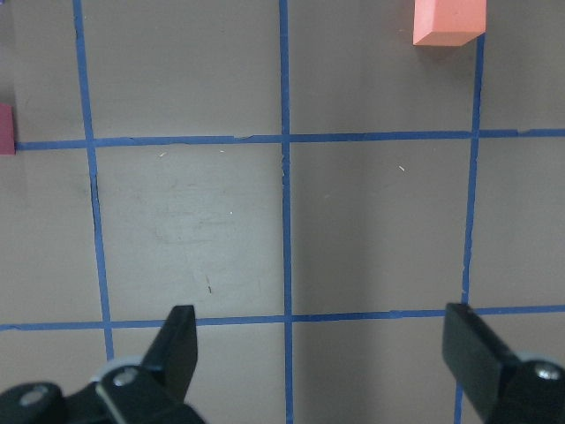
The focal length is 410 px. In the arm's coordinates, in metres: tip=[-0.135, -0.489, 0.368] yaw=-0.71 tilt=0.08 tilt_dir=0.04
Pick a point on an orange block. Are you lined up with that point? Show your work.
Orange block: pixel (444, 22)
Where the gripper would land: (288, 196)
Offset right in the image ≈ 0.168 m
Offset up in the image ≈ 0.193 m
Image right, in the arm's axes = (cos(yaw), sin(yaw)) = (cos(-0.71), sin(-0.71)) = (0.758, -0.652)
Image up, in the arm's axes = (-sin(yaw), cos(yaw)) = (0.652, 0.758)
Move = offset right × image right + offset up × image up = 0.168 × (0.758, -0.652) + 0.193 × (0.652, 0.758) = (0.253, 0.037) m
Target = tip + move = (-0.135, -0.489) + (0.253, 0.037) = (0.118, -0.452) m
Distance to move = √(0.253² + 0.037²) = 0.256 m
Lined up (within 0.02 m)? 0.256 ≥ 0.02, so no
